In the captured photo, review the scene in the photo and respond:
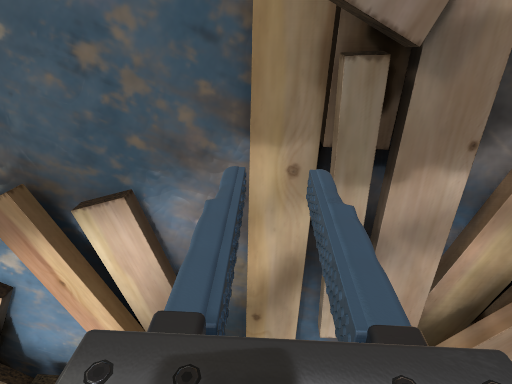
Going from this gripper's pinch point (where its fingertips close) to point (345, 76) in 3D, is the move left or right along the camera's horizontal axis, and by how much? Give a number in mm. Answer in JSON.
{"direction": "right", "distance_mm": 42}

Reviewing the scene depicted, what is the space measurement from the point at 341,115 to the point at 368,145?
0.028 metres

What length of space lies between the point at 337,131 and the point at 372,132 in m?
0.022

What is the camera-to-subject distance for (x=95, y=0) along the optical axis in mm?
205

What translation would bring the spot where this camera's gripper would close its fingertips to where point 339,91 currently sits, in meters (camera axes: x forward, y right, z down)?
(0.027, 0.041, -0.057)

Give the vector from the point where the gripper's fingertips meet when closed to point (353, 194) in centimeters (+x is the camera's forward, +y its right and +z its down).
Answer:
(5.8, 5.9, 0.7)

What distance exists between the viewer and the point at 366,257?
9.9cm

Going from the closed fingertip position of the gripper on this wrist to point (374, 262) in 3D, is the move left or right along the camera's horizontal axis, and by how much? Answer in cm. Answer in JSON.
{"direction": "right", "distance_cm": 2.6}

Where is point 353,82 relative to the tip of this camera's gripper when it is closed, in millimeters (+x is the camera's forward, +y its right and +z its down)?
(18, 47, -60)

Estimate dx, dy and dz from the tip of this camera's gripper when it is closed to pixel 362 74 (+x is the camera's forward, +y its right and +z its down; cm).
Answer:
(1.6, 5.1, -6.4)

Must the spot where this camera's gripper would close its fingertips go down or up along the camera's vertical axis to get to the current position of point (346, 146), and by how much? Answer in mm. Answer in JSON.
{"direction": "up", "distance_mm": 25}

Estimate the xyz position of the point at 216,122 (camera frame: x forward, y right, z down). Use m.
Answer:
(0.237, -0.030, -0.053)

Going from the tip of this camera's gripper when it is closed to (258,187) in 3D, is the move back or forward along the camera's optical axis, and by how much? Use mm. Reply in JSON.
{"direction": "forward", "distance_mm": 74}

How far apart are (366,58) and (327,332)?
25.0 centimetres

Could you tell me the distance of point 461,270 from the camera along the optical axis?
0.268 m

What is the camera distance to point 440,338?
305mm

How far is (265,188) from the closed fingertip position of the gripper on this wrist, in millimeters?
74

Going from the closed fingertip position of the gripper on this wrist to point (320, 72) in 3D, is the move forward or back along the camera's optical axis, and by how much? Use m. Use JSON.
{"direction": "forward", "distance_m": 0.035}

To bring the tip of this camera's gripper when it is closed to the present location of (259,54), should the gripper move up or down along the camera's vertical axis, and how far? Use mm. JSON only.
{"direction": "up", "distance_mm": 82}

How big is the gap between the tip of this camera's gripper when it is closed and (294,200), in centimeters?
8.1
